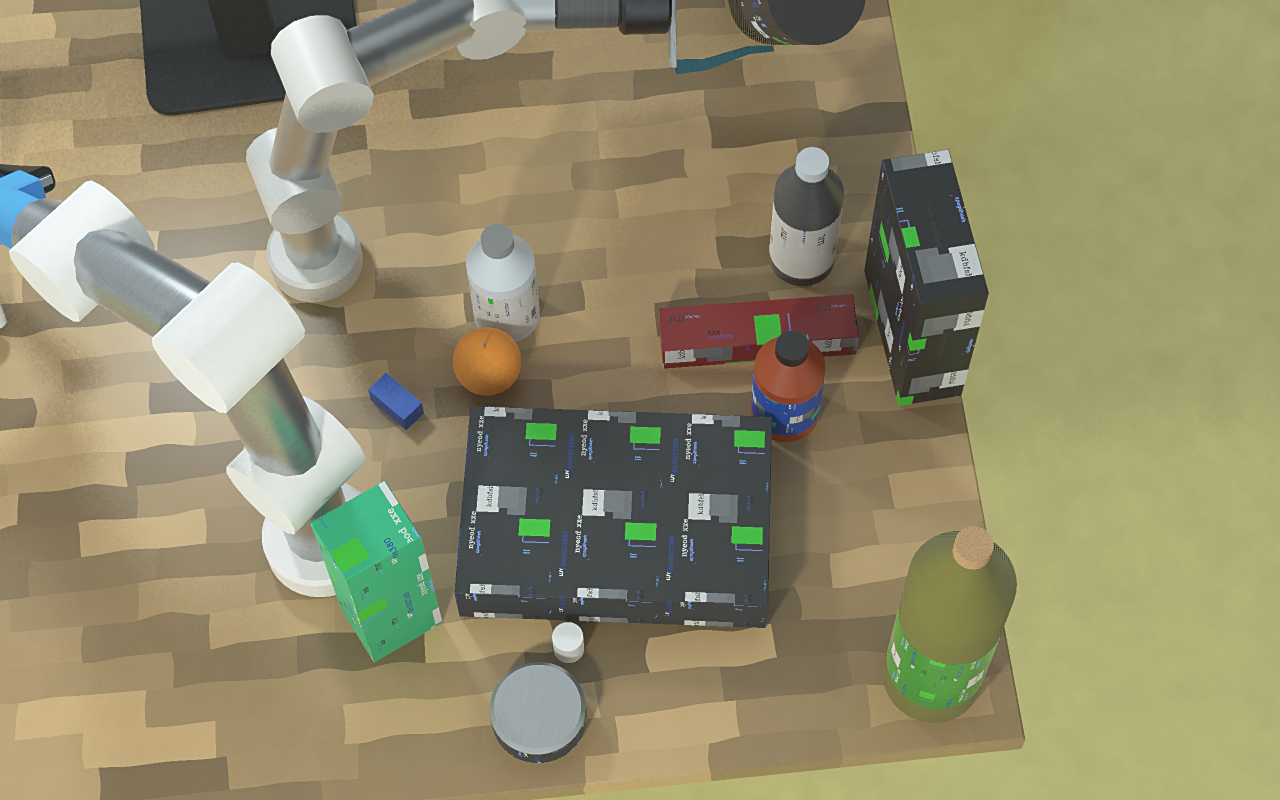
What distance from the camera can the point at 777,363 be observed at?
2.06m

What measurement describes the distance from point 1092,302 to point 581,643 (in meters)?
1.48

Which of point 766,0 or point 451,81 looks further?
point 451,81

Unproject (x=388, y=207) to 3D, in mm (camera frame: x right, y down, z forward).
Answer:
(-251, -192, 2267)

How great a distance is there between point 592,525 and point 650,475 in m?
0.07

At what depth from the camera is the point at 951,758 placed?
2.98 m

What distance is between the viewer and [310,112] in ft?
6.40

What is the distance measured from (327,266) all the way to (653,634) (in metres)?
0.48

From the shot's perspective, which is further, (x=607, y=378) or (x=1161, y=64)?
(x=1161, y=64)

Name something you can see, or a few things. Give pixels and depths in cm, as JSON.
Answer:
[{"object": "can", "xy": [538, 712], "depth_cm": 199.9}, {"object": "box", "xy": [615, 517], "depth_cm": 205.4}]

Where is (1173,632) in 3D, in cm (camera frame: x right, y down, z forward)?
(71.7, 31.2, 305.8)

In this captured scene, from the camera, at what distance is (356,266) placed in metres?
2.21

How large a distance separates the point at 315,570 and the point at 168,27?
2.112 feet

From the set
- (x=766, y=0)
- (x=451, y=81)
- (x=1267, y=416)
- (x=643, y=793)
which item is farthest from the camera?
(x=1267, y=416)

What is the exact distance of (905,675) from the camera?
1959mm

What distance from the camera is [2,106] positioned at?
232.4 centimetres

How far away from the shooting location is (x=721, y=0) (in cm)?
237.4

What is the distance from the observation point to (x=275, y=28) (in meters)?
2.35
